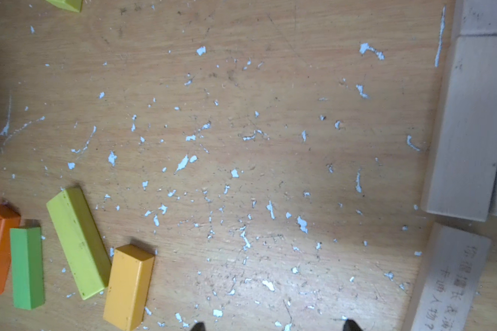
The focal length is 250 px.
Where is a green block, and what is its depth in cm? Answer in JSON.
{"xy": [27, 264], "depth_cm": 24.3}
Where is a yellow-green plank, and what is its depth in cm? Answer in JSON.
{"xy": [90, 264], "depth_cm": 21.6}
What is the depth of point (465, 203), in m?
0.135
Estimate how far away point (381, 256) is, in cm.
16.2
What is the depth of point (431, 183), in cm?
14.1
